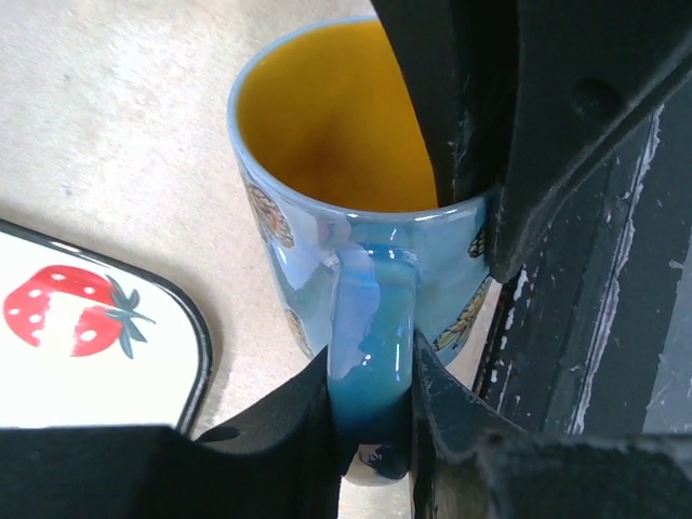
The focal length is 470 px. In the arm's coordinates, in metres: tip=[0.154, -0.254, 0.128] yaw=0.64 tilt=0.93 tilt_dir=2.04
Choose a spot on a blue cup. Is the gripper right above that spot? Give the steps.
Blue cup: at (381, 270)
Going straight down, the gripper lands at: (345, 325)
Gap right in the image ≈ -0.009 m, ignoring height (the point only appears right of the landing spot because of the viewpoint)
Gap up in the image ≈ 0.020 m
Image right, in the arm's axes = (cos(yaw), sin(yaw)) = (cos(0.64), sin(0.64)) = (0.802, 0.597)
Image up, in the arm's axes = (-sin(yaw), cos(yaw)) = (-0.597, 0.802)
Move = gap right × image right + gap up × image up = -0.009 × (0.802, 0.597) + 0.020 × (-0.597, 0.802) = (-0.019, 0.011) m
Goal = tip + move = (0.154, -0.254) + (-0.019, 0.011) = (0.135, -0.243) m
Distance to move = √((-0.019)² + 0.011²) = 0.022 m
Lined up (within 0.02 m)? 0.022 ≥ 0.02, so no
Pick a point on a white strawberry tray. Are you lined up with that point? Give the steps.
White strawberry tray: at (76, 348)
Going straight down, the gripper lands at: (345, 325)
Gap right in the image ≈ -0.131 m
Gap up in the image ≈ -0.011 m
Image right, in the arm's axes = (cos(yaw), sin(yaw)) = (cos(0.64), sin(0.64)) = (0.802, 0.597)
Image up, in the arm's axes = (-sin(yaw), cos(yaw)) = (-0.597, 0.802)
Move = gap right × image right + gap up × image up = -0.131 × (0.802, 0.597) + (-0.011) × (-0.597, 0.802) = (-0.098, -0.087) m
Goal = tip + move = (0.154, -0.254) + (-0.098, -0.087) = (0.056, -0.341) m
Distance to move = √((-0.098)² + (-0.087)²) = 0.131 m
Lined up (within 0.02 m)? 0.131 ≥ 0.02, so no
